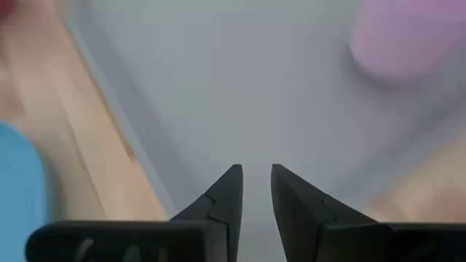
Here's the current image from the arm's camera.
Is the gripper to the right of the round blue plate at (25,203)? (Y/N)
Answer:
Y
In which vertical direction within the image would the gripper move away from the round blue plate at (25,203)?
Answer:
up
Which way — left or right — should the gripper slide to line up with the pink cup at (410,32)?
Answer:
right
